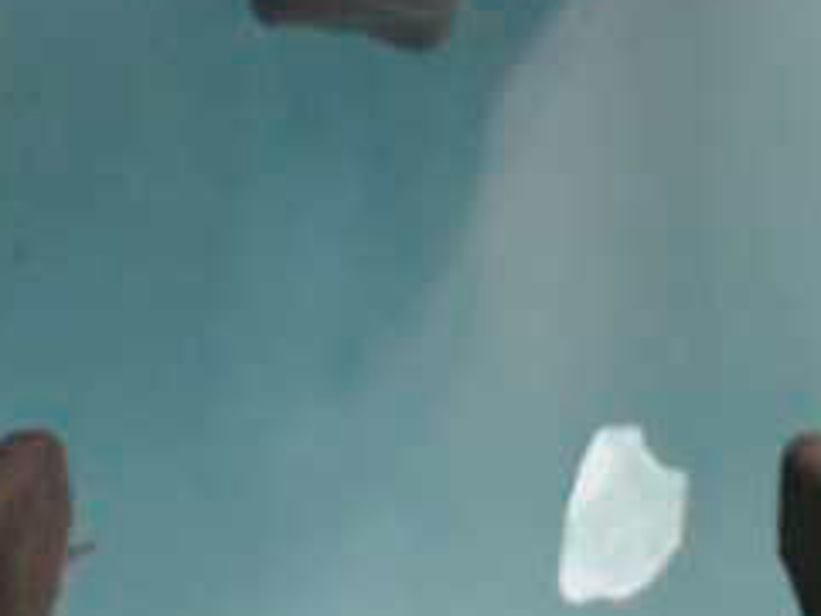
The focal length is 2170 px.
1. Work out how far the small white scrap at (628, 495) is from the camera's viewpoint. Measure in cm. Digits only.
22.7
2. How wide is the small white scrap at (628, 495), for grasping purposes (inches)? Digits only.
0.5
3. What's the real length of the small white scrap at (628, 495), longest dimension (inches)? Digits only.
0.7
